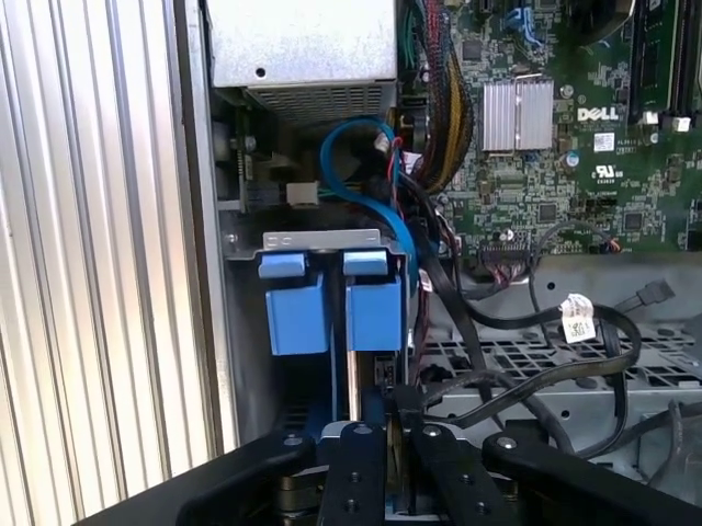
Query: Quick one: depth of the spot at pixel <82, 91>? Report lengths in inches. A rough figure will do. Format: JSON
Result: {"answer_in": 12}
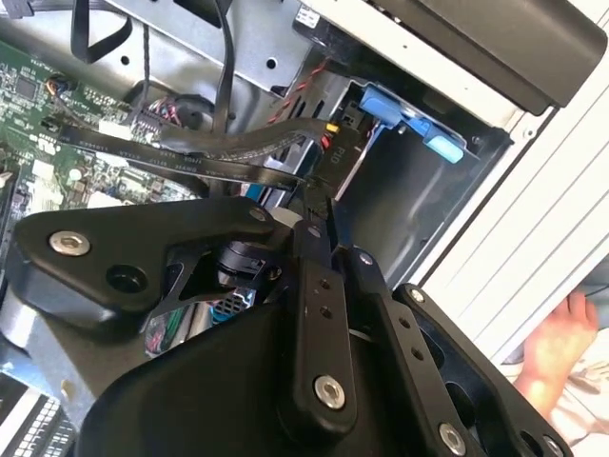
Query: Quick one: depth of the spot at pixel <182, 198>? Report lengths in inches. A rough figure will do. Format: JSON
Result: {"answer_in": 12}
